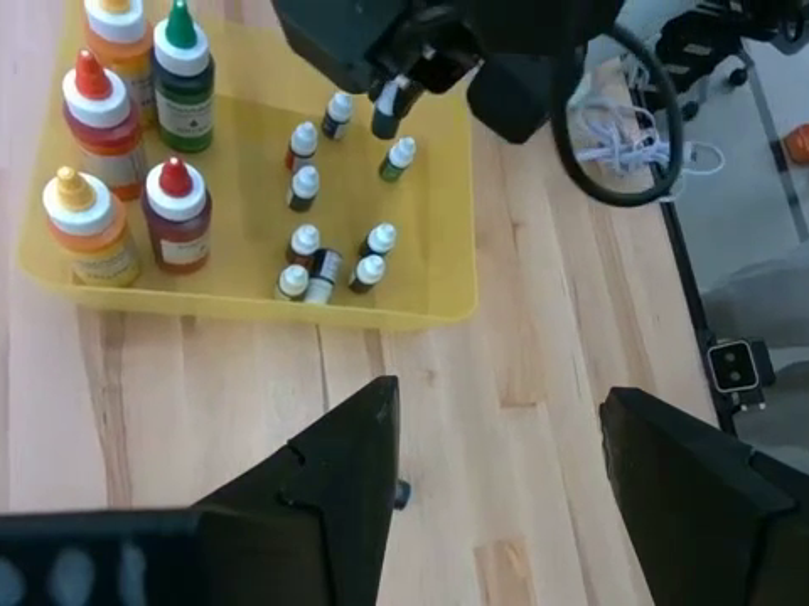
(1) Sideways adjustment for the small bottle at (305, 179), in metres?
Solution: My estimate is 0.113 metres to the left.
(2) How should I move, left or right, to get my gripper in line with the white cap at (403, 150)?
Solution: Left, as far as I can tell.
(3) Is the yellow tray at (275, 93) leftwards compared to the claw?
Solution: yes
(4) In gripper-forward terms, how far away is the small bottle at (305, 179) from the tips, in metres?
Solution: 0.275 metres along the approach axis.
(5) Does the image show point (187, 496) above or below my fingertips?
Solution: Point (187, 496) appears below the fingertips in the image.
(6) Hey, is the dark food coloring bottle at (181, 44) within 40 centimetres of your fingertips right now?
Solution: yes
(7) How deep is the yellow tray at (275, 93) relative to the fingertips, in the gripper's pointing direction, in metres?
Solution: 0.343 metres from the fingertips.
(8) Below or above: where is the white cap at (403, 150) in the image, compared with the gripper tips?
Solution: In the image, the white cap at (403, 150) is above the gripper tips.
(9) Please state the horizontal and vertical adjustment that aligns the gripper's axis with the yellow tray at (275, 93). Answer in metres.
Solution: Move the gripper 0.149 metres to the left and 0.068 metres up.
